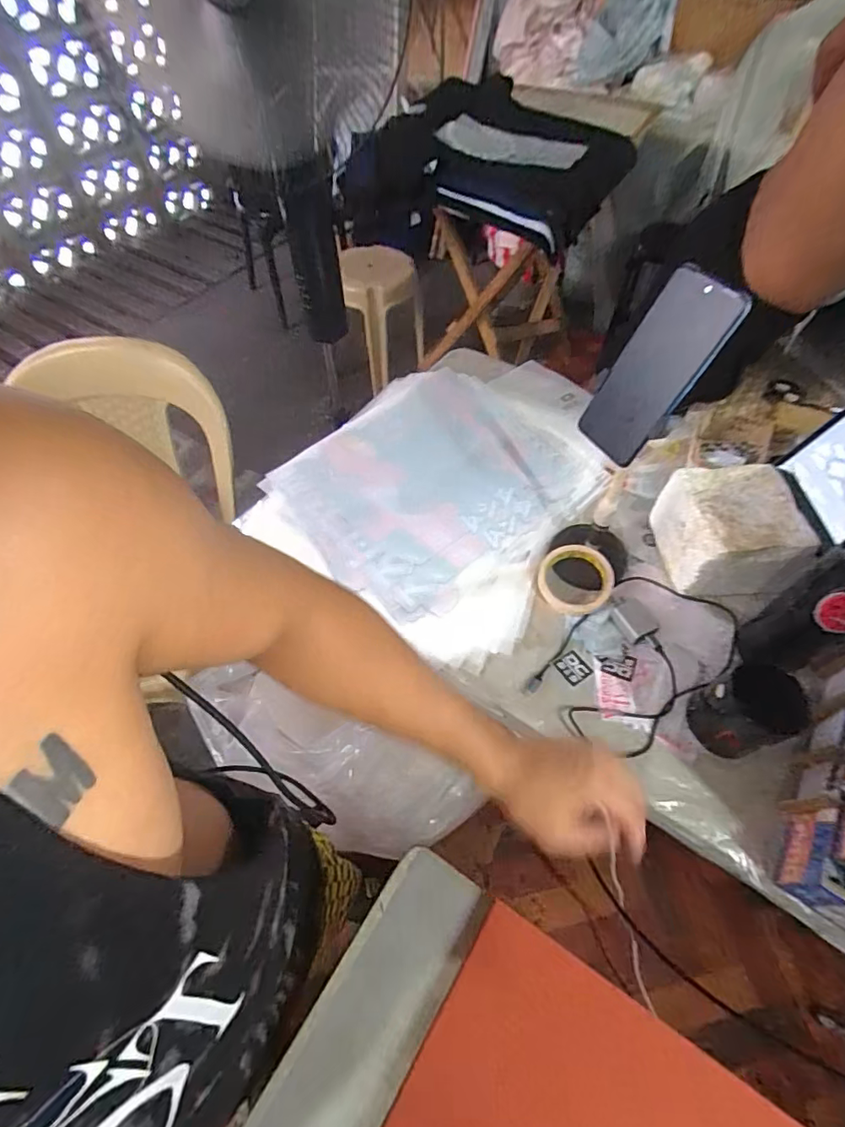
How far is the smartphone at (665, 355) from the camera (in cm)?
48.1
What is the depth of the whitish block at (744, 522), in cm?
69.4
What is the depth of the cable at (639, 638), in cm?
64.7
